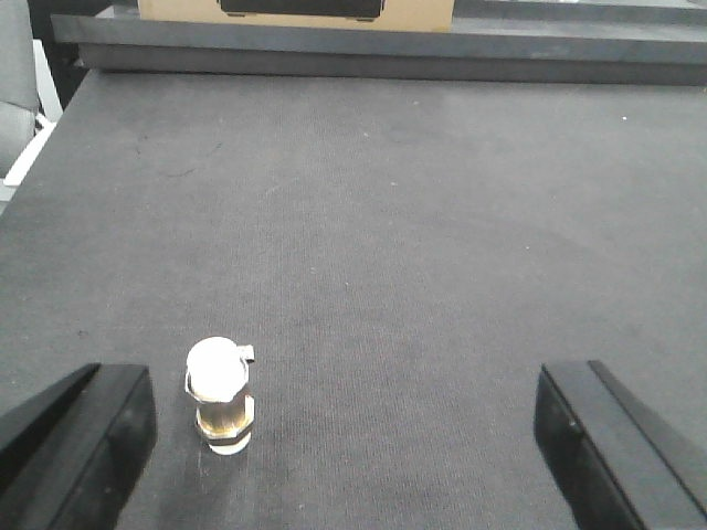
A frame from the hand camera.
the point at x=454, y=274 z-depth ... 55 cm.
the point at x=396, y=119 camera range ... 79 cm.
camera-to-point at x=357, y=148 distance ... 72 cm.
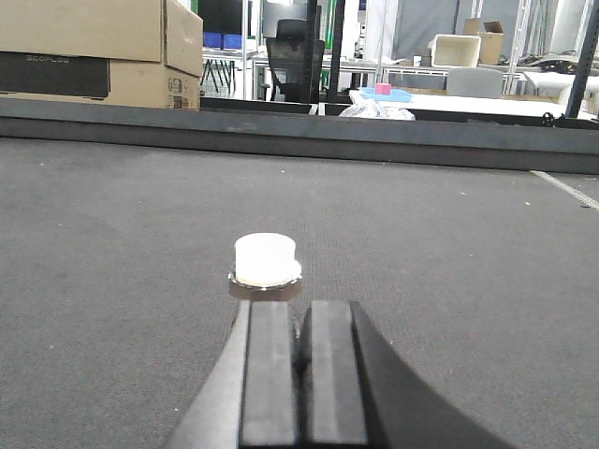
the point at x=558, y=319 z-depth ... 43 cm.
the point at x=341, y=391 camera range ... 8 cm.
camera-to-point at x=353, y=231 distance ... 60 cm.
